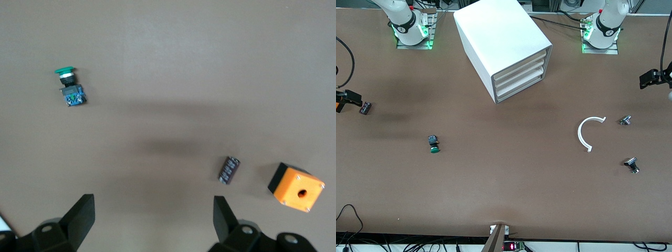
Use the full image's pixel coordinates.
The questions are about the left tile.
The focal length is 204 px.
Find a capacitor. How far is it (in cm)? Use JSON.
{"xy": [229, 169], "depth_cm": 47.5}
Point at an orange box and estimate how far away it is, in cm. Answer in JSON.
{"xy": [296, 187], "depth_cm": 44.8}
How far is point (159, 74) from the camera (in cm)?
44.0
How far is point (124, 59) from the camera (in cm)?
43.2
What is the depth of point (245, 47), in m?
0.427
